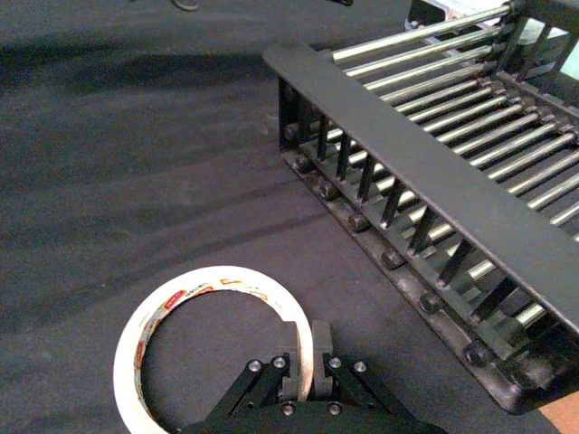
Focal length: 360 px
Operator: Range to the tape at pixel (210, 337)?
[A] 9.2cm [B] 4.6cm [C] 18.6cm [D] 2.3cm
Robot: C
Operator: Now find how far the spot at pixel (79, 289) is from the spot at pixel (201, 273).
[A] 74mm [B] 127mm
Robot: A
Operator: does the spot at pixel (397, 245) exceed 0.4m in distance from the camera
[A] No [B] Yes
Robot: A
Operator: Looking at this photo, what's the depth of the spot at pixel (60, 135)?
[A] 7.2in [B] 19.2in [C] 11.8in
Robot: C
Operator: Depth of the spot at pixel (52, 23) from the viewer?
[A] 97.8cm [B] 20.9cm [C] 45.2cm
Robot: C
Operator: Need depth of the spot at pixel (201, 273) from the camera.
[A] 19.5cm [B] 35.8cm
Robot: A
